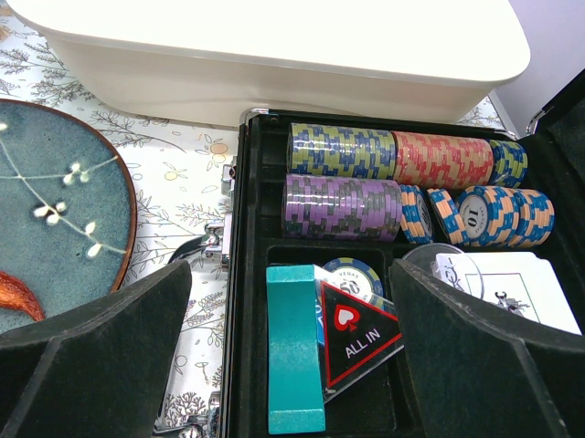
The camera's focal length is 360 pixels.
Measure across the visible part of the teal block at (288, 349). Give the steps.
Actual span ≈ 2.4 cm
Edge pixels: (269, 350), (317, 348)
Apparent span = √((317 − 269)² + (350 − 348)²) = 48 px
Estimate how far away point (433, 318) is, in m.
0.103
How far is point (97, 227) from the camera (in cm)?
20.3
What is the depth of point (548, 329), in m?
0.078
